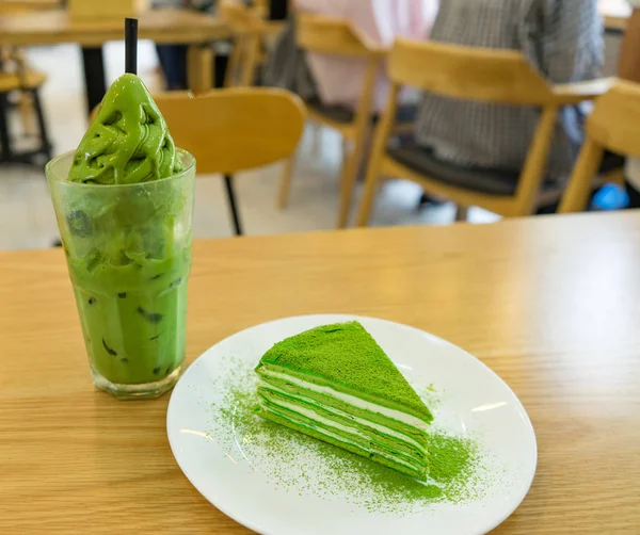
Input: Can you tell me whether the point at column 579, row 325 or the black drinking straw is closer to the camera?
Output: The black drinking straw
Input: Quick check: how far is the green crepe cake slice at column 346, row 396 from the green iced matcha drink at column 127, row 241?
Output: ~15.4 cm
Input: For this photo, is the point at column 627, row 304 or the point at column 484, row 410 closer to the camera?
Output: The point at column 484, row 410
